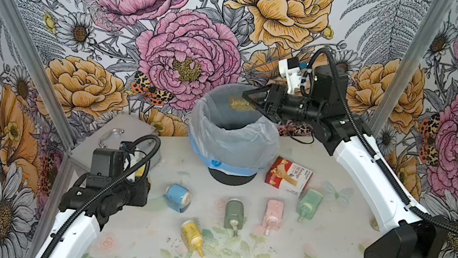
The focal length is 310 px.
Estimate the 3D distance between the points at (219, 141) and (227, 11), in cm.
37.7
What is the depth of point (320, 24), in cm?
93.6
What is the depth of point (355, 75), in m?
1.068
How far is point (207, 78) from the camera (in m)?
1.068
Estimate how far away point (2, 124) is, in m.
0.864
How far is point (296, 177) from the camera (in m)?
1.069
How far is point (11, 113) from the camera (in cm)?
90.5
